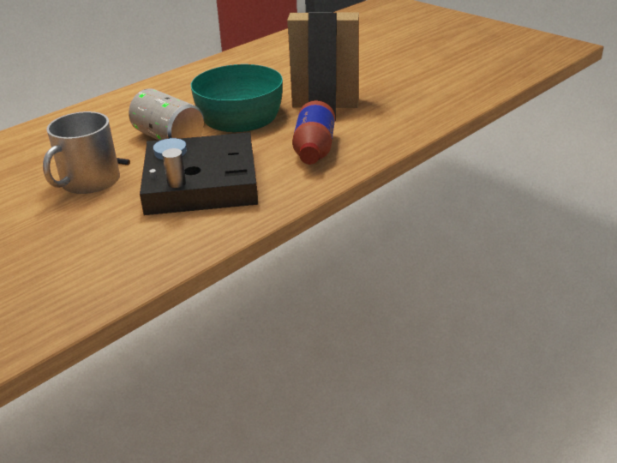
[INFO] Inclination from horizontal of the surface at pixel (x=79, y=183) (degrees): 90
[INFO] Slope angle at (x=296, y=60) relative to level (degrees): 90
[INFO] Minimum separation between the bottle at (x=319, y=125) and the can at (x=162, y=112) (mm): 151
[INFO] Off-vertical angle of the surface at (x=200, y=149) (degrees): 90
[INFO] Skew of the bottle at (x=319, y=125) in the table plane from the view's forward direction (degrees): 7
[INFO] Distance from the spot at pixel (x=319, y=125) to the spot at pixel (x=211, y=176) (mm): 187
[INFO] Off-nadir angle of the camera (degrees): 56
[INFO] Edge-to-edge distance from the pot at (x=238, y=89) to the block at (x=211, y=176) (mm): 62
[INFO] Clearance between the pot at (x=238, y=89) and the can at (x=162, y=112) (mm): 21
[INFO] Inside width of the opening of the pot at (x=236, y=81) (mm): 153
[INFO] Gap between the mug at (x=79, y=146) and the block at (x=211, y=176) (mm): 44
